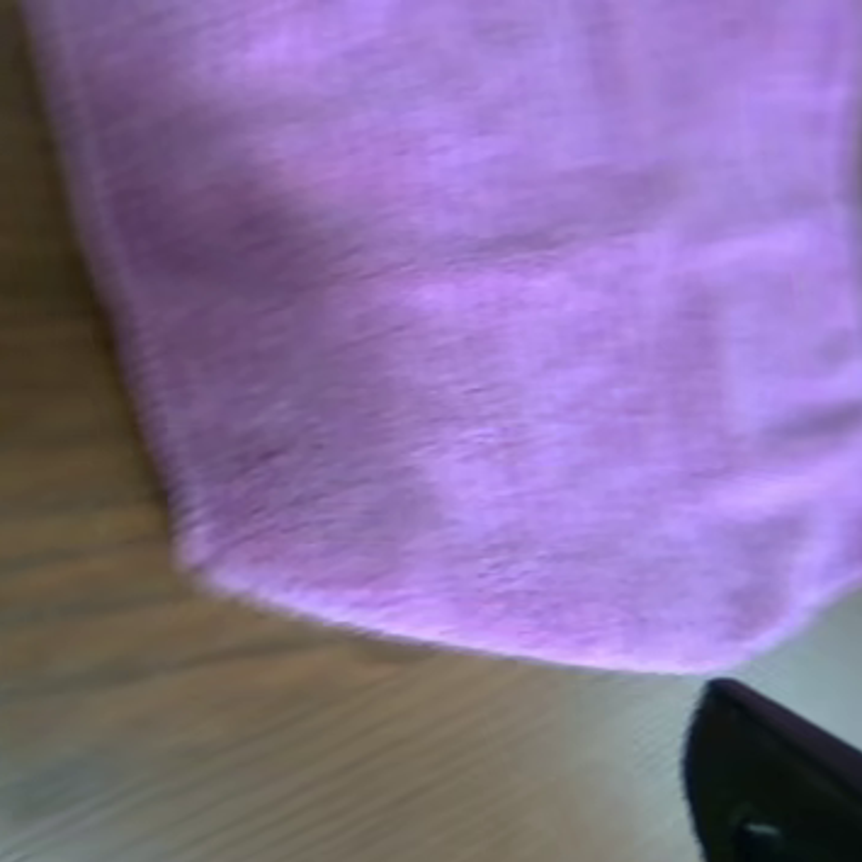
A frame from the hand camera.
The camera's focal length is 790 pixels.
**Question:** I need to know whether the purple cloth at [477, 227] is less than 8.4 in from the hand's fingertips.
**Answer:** yep

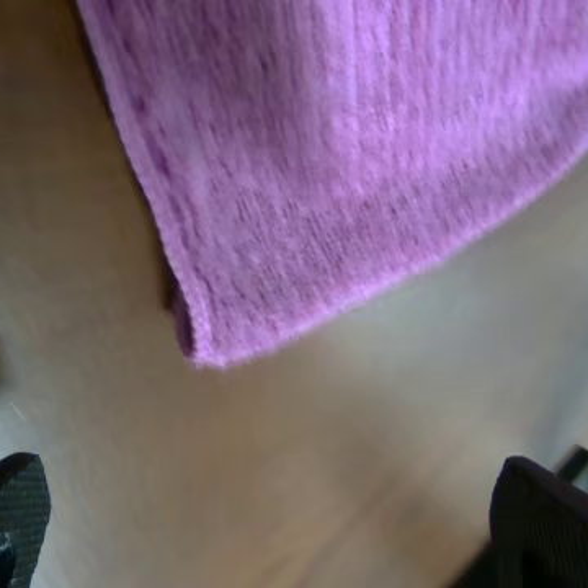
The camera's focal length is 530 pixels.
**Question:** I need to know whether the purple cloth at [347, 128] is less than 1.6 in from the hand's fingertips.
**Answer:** nope

